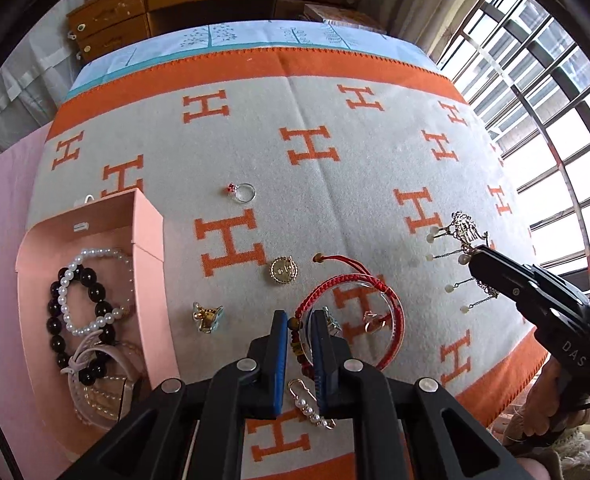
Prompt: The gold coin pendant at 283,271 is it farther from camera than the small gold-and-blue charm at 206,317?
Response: Yep.

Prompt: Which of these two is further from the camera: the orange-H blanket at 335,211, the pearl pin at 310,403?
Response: It's the orange-H blanket.

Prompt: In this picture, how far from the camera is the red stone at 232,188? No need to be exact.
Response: Looks like 0.18 m.

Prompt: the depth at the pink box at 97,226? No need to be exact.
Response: I'd estimate 0.14 m.

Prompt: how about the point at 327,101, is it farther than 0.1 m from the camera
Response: Yep.

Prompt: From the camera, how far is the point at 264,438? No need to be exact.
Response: About 0.13 m from the camera.

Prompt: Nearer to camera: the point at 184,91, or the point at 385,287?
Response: The point at 385,287 is nearer.

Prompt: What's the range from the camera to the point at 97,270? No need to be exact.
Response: About 0.14 m.

